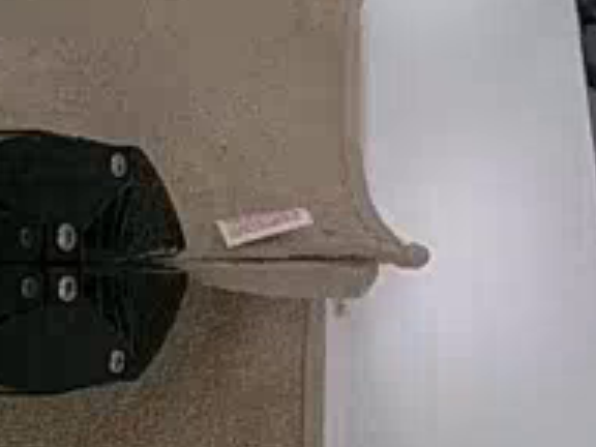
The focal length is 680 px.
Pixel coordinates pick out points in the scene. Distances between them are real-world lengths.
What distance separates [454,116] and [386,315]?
155 mm

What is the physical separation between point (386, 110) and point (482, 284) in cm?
11.6

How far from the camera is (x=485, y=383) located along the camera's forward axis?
33.4 cm

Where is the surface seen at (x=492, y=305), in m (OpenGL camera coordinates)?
(0.107, -0.046, -0.360)

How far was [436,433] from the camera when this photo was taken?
30.9cm

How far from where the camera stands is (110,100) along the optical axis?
0.312 meters

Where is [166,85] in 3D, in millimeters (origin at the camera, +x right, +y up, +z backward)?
(-59, 63, -327)

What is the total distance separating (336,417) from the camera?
0.964 ft

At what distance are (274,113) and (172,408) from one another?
0.154m

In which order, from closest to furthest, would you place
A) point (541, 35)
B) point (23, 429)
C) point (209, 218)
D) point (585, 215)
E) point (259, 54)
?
point (23, 429)
point (209, 218)
point (259, 54)
point (585, 215)
point (541, 35)

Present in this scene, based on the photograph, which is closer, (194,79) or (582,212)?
(194,79)

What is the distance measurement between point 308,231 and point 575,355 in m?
0.181

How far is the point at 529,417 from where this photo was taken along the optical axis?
336mm

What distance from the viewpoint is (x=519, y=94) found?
18.16 inches

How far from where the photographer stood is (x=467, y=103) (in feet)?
1.414

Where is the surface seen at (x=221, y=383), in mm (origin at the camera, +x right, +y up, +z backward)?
(-29, -64, -274)

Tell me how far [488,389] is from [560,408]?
0.049 metres

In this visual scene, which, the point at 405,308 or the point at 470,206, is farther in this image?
the point at 470,206

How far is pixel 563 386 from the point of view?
1.163 ft

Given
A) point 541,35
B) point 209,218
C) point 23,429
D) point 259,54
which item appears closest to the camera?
point 23,429

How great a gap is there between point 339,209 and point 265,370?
9.0 centimetres

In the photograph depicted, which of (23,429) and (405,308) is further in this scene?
(405,308)

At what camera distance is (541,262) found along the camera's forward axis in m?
0.393
